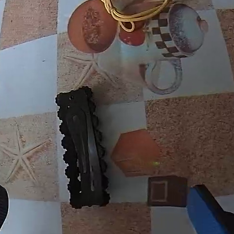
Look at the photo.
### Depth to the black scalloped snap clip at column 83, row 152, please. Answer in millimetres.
About 158 mm from the camera.

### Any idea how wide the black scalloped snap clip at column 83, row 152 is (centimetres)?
Maybe 2.6 cm.

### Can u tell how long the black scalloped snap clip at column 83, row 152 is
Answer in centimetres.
Probably 8.0 cm.

